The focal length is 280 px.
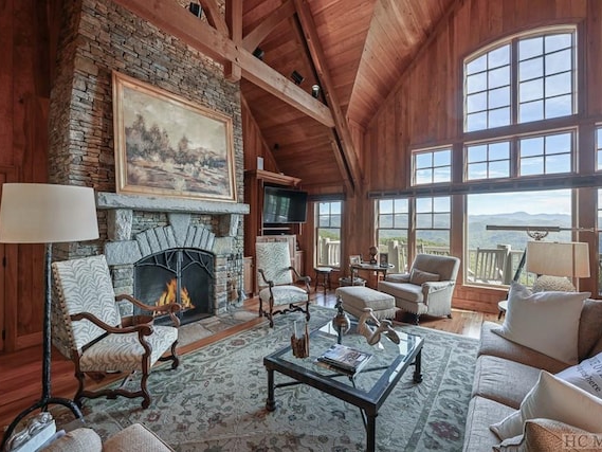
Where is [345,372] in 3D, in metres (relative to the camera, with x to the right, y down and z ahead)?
(0.29, 0.97, 1.88)

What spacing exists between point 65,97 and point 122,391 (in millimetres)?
2826

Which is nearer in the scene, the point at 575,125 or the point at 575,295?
the point at 575,295

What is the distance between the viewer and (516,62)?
454 cm

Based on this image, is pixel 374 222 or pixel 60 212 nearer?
pixel 60 212

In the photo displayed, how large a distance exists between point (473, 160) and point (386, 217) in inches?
68.8

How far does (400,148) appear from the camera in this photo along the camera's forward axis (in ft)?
17.7

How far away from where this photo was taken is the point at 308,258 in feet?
21.3

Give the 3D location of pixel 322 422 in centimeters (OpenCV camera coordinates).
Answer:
(14, 135, 194)

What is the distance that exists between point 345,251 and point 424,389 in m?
3.81

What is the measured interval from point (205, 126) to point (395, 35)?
3343mm

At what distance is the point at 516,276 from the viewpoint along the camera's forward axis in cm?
368

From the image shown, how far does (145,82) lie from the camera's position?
3275 mm

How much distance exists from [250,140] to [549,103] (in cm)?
496

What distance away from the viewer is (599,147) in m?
4.02

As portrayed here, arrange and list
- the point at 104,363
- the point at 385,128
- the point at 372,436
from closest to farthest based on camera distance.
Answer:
the point at 372,436 → the point at 104,363 → the point at 385,128

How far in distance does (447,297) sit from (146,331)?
3.89m

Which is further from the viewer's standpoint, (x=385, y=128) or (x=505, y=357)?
(x=385, y=128)

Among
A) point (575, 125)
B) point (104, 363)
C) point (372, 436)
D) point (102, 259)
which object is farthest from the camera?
point (575, 125)

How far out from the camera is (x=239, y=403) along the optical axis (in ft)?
6.94

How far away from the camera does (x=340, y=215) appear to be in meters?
6.25

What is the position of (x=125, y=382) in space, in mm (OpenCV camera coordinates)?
(-1466, 1305, 2309)

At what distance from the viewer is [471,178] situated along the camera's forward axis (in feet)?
16.0
